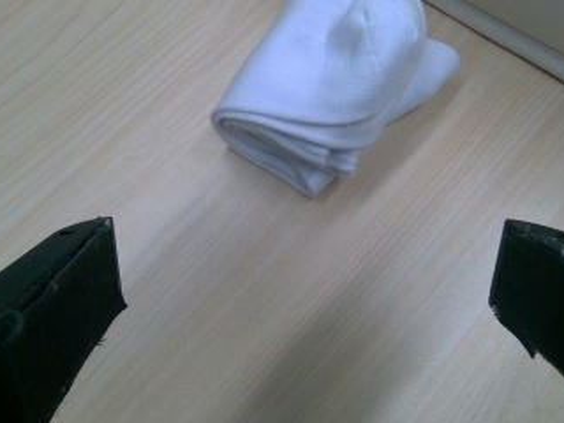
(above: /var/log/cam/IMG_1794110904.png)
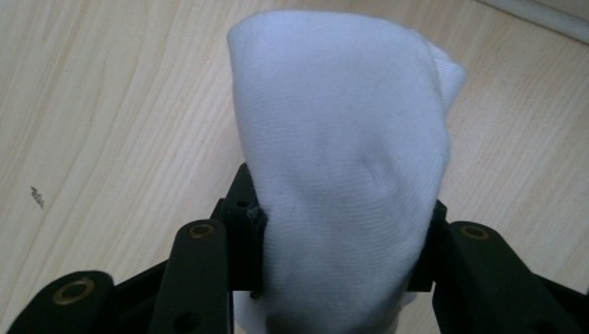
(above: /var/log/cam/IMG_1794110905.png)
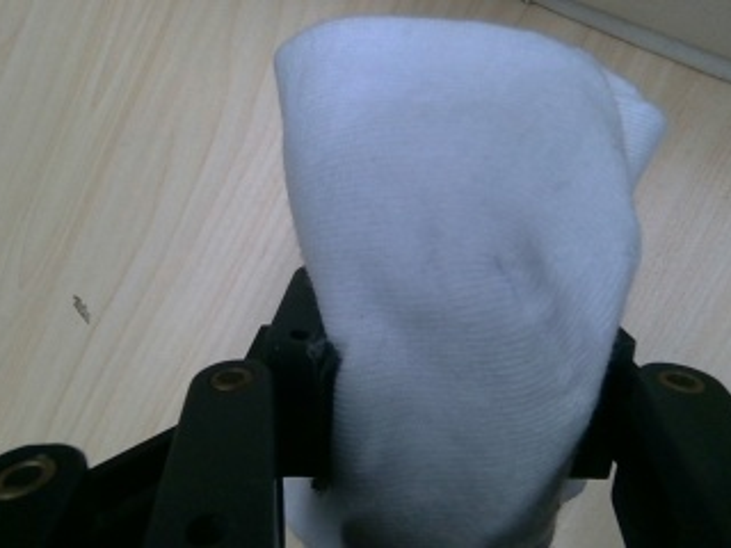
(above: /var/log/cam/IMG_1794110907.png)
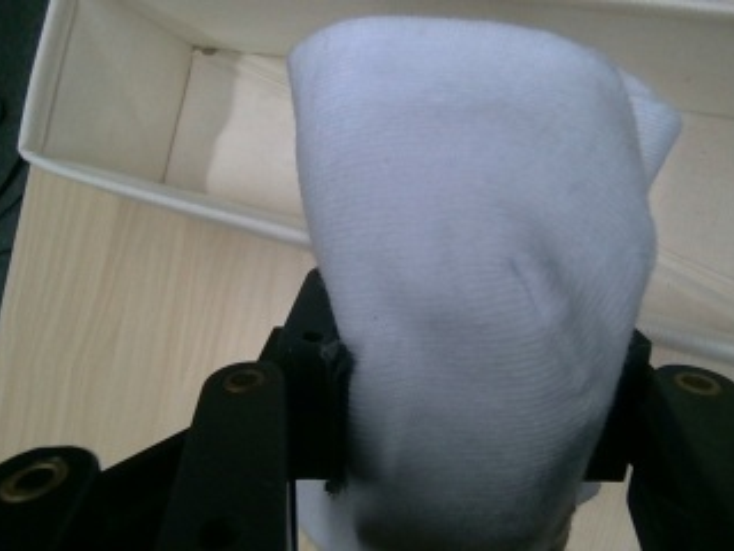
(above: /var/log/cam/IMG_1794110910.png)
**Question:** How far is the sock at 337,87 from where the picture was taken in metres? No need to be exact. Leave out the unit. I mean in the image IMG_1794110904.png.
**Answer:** 0.15

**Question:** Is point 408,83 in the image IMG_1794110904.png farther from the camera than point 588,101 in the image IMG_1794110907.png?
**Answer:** yep

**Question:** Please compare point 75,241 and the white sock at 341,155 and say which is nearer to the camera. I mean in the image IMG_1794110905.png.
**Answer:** white sock at 341,155

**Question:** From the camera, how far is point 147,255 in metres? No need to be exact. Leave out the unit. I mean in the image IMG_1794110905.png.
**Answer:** 0.18

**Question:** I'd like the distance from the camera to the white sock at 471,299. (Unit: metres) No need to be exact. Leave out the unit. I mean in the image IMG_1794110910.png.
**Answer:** 0.07

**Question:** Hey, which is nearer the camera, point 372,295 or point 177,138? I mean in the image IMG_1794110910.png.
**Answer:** point 372,295

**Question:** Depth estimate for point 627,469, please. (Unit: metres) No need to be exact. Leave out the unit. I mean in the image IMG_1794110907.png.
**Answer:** 0.07

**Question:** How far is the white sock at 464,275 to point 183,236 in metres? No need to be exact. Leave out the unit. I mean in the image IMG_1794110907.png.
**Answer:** 0.19

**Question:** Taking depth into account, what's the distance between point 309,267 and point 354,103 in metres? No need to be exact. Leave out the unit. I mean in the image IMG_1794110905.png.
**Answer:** 0.04

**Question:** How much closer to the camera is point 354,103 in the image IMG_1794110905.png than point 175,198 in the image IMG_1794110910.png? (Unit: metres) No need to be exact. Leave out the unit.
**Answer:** 0.14

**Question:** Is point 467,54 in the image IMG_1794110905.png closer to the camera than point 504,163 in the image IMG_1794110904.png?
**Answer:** yep

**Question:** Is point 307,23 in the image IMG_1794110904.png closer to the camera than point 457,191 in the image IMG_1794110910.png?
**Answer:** nope

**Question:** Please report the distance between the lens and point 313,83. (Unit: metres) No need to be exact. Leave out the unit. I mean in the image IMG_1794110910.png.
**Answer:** 0.08

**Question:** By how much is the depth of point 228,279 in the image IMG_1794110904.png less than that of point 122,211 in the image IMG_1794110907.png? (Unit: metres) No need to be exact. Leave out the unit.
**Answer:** 0.08

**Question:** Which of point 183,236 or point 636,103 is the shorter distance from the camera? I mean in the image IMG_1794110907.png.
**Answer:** point 636,103

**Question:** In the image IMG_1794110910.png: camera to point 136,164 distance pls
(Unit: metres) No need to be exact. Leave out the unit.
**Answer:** 0.31

